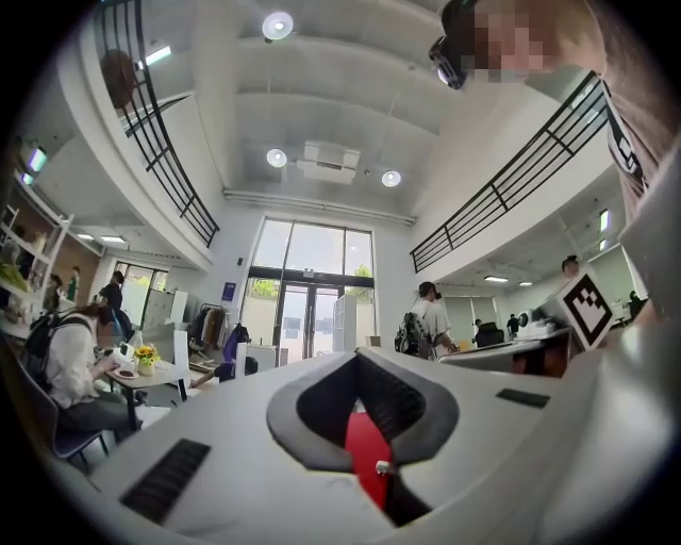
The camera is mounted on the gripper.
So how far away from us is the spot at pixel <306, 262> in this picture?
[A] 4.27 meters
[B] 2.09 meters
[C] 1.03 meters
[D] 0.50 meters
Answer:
A
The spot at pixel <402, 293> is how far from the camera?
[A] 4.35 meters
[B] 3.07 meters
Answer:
A
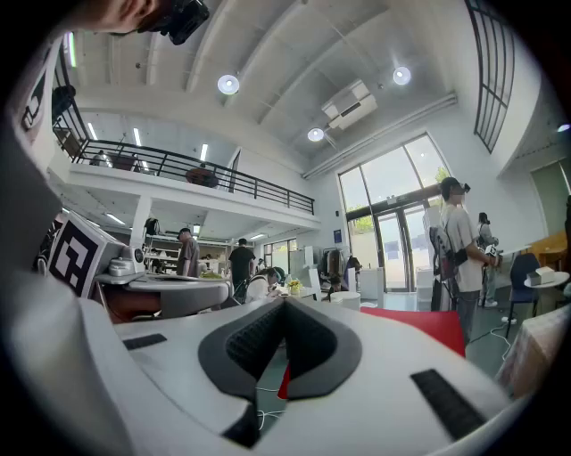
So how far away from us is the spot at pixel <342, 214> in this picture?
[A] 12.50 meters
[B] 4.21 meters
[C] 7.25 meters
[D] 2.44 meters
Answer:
B
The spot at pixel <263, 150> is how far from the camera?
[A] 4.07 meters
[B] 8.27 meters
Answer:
A
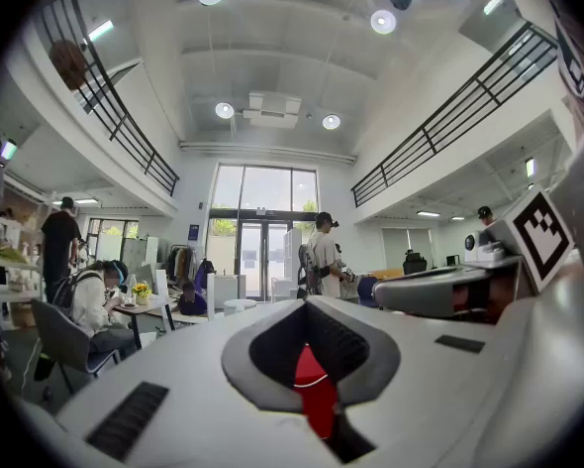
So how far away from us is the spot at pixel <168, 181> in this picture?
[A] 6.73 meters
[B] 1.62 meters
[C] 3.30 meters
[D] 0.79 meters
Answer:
C
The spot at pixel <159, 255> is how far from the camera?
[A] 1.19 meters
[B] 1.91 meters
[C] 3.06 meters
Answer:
C
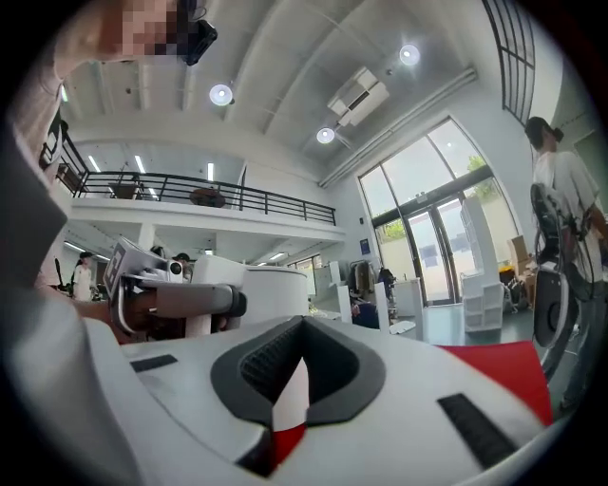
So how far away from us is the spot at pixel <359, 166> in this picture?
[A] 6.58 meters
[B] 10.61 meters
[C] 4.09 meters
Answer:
C
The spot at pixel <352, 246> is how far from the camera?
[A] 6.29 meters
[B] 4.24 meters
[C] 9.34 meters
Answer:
B
